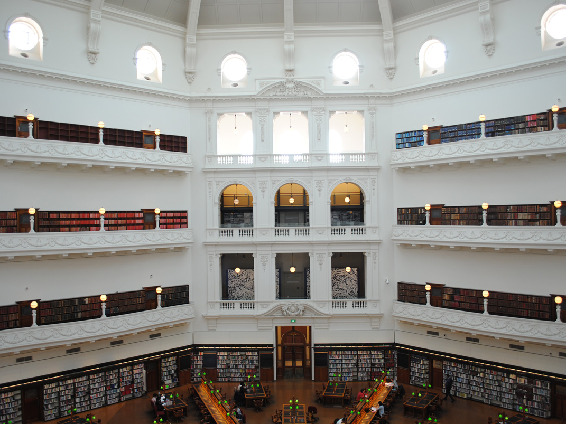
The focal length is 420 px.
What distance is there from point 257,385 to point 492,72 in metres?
15.1

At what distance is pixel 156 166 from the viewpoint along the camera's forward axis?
16938 millimetres

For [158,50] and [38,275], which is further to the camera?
[158,50]

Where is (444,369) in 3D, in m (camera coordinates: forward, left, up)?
(16.73, -6.43, -6.30)

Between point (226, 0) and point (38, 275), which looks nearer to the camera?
point (38, 275)

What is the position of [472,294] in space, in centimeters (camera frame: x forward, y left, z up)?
(1604, -724, -315)

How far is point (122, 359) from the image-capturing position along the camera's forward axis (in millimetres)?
16629

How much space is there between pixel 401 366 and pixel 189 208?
1135cm

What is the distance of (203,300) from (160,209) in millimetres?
4363

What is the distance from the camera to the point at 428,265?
1742 cm

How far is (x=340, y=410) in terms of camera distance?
51.5 ft

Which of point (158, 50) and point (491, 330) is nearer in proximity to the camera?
point (491, 330)

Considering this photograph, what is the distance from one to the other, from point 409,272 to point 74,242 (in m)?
13.3

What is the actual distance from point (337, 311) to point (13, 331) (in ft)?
39.5

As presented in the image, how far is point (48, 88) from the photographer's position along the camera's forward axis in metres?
15.5

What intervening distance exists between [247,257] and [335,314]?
5.23 meters

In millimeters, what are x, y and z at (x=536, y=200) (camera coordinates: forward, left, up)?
(14940, -9025, 413)

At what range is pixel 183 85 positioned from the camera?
18530 millimetres

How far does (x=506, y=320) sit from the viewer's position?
1469cm

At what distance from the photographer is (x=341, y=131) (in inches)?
1004

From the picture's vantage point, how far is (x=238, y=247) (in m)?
18.4
